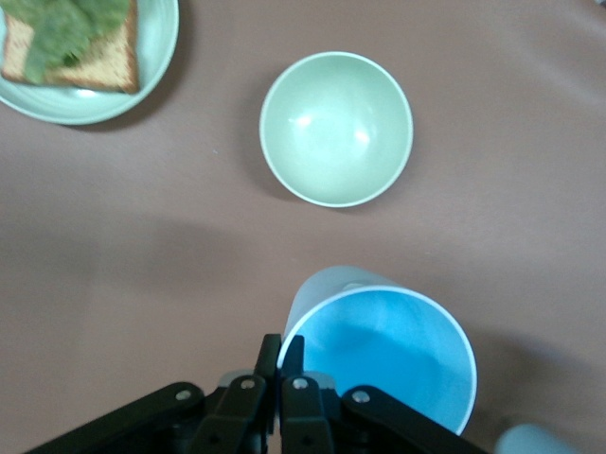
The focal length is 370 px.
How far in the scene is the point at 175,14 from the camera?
0.331m

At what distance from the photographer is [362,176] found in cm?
35.5

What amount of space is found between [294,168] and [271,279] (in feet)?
0.387

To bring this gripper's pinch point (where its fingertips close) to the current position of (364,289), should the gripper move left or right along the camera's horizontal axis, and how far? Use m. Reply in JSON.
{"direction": "right", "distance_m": 0.032}

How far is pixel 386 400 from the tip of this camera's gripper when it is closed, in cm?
6.7

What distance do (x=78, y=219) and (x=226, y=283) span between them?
0.160 meters

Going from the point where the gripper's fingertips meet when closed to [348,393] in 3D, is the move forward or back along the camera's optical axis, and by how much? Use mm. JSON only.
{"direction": "back", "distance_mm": 52}

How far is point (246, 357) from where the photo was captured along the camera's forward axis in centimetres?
39.0

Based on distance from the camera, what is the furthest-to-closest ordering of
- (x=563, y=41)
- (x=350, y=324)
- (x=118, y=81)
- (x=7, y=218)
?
(x=563, y=41) → (x=7, y=218) → (x=118, y=81) → (x=350, y=324)

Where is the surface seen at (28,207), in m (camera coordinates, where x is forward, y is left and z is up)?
(0.359, 0.274, 0.023)

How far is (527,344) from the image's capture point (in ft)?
1.358

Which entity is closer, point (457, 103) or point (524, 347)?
point (457, 103)

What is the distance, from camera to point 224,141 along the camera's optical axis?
0.368 metres

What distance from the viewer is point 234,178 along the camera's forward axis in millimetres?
372

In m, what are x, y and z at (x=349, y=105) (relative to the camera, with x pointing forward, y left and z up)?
(0.359, -0.043, 0.123)

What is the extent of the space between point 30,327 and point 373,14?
18.52 inches

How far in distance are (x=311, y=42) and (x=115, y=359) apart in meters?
0.383

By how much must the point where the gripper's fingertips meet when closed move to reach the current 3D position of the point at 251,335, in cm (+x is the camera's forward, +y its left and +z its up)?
(22.4, 4.7, -4.8)

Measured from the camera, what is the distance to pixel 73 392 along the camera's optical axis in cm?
37.9

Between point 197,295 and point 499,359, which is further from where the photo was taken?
point 499,359

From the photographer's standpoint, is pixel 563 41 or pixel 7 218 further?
pixel 563 41

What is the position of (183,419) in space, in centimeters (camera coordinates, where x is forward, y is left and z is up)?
(10.6, 3.6, -5.5)

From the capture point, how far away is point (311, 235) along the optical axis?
1.258 ft

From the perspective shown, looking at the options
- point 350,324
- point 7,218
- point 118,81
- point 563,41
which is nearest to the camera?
point 350,324

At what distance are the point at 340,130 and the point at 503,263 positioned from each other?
0.757 ft

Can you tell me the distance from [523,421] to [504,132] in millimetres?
330

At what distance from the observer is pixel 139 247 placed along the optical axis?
1.218 ft
